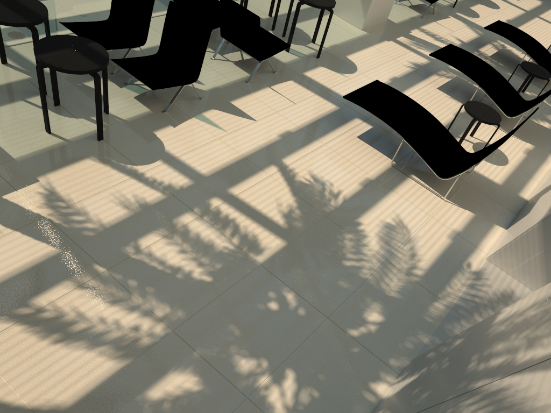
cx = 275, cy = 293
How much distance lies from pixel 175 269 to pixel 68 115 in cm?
243

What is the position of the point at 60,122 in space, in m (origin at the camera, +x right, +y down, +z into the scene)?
(-2.33, -1.86, 5.08)

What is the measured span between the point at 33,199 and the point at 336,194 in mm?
3172

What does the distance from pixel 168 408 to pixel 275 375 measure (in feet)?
2.89

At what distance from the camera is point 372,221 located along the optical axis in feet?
17.5

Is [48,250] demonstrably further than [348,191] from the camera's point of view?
No

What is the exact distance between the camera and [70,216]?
430cm

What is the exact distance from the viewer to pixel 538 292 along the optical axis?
10.1 ft

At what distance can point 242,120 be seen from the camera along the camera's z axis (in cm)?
596

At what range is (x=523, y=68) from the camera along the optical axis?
321 inches

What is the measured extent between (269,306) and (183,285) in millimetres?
782

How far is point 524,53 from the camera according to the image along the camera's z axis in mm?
10223

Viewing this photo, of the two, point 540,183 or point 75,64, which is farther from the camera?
point 540,183

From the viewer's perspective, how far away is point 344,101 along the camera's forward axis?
691 centimetres

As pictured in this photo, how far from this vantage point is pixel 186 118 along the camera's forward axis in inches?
224

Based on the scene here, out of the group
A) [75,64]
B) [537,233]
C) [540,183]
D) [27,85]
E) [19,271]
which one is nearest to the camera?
[19,271]

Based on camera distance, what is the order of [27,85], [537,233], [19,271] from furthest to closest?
[27,85]
[537,233]
[19,271]

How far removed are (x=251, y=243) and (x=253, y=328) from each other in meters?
1.02

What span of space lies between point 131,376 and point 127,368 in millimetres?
76

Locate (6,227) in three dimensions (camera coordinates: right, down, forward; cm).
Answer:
(-232, -57, 405)

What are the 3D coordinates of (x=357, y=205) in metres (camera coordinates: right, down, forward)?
(0.95, -1.03, 5.44)

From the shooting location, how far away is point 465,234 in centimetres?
559

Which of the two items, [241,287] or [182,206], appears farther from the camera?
[182,206]
